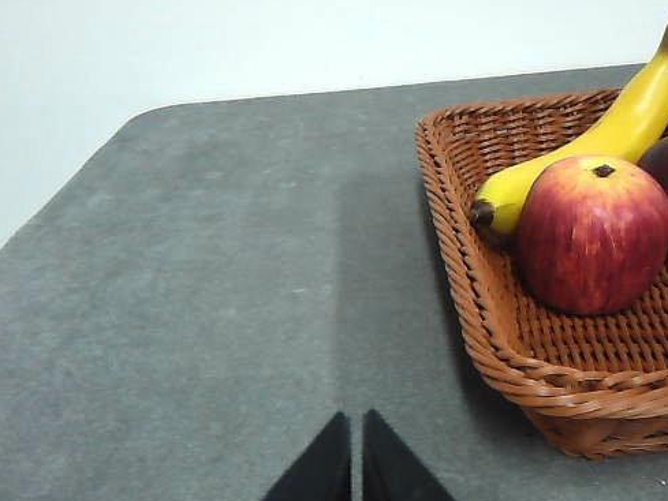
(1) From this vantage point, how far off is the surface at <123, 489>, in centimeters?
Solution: 26.4 cm.
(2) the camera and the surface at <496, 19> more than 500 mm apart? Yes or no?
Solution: Yes.
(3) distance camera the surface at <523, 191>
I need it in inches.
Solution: 13.4 in.
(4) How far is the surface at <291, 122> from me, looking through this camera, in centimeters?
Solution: 67.2 cm.
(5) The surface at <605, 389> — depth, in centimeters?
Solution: 20.5 cm.
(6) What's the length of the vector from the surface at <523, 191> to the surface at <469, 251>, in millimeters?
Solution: 83 mm.
